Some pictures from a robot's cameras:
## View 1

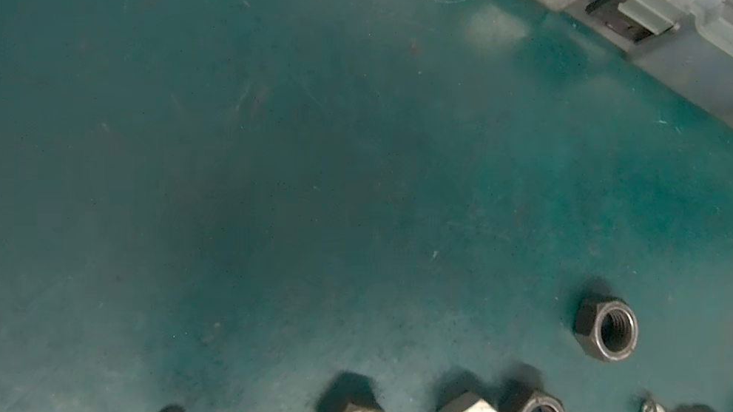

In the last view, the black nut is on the right.
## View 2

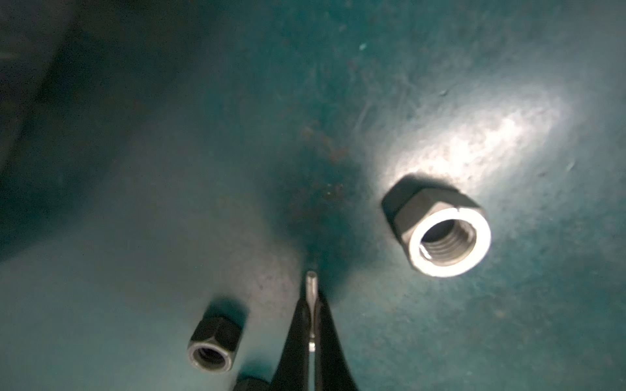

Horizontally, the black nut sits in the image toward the left.
